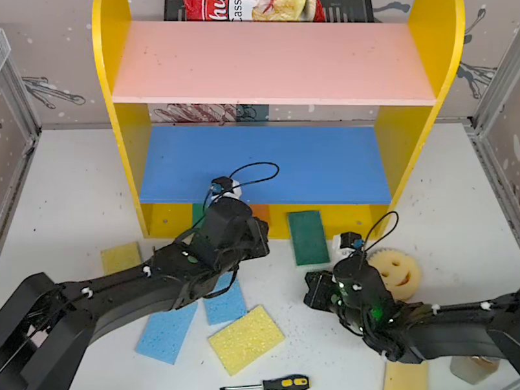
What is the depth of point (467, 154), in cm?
119.1
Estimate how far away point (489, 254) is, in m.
0.990
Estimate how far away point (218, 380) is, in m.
0.839
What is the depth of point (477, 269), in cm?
97.3
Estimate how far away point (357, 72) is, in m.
0.760
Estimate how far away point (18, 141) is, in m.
1.261
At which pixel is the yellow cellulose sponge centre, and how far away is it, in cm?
(244, 340), 86.1 cm
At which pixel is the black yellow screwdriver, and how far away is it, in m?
(288, 380), 0.810 m
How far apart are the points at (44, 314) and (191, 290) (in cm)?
20.3
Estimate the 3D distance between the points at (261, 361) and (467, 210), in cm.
58.0
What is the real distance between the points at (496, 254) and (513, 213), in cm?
18.0
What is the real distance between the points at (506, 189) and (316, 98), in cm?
72.6
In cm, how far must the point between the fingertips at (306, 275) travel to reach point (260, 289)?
9.6
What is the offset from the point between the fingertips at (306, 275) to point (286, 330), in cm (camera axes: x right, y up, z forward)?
-4.4, -9.3, -4.1
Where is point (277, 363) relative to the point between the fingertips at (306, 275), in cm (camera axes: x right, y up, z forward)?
-6.6, -14.1, -7.7
